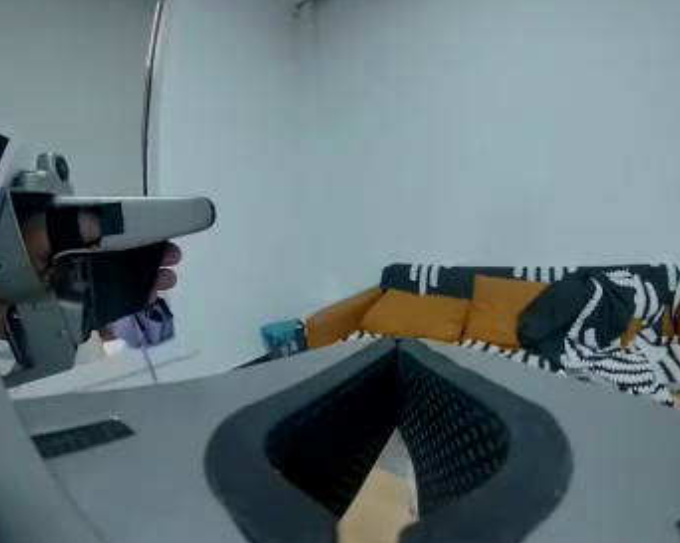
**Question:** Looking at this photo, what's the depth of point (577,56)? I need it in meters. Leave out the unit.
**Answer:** 0.90

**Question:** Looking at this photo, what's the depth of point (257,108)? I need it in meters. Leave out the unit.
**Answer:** 1.87

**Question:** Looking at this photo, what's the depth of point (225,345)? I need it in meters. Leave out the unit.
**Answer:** 1.91

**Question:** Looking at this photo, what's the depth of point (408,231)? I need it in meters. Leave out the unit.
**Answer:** 1.77

